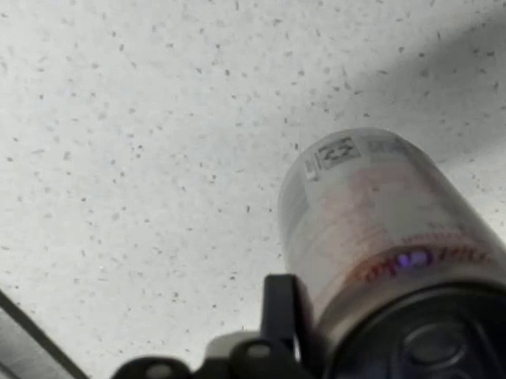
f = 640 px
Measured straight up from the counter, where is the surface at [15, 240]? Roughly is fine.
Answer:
It's 0 in up.
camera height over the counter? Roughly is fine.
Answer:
It's 10 in up.
